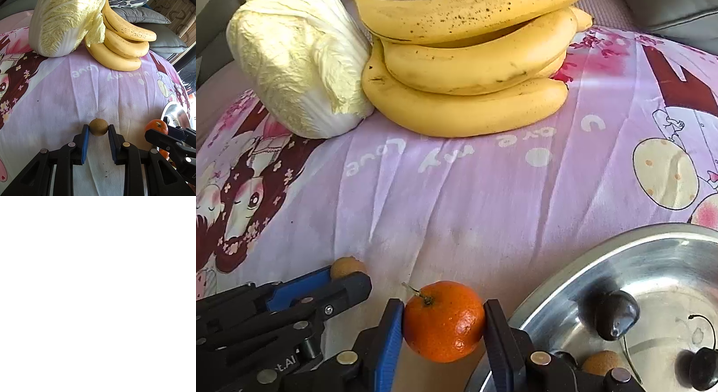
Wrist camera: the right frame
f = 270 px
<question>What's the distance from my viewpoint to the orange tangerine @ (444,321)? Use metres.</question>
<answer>about 0.103 metres</answer>
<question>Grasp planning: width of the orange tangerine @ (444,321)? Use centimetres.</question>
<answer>about 3.4 centimetres</answer>
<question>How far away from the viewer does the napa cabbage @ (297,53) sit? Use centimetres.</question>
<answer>about 14.0 centimetres</answer>
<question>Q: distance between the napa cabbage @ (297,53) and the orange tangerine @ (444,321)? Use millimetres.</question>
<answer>about 192 millimetres</answer>
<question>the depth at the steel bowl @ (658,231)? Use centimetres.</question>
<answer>about 11.0 centimetres</answer>
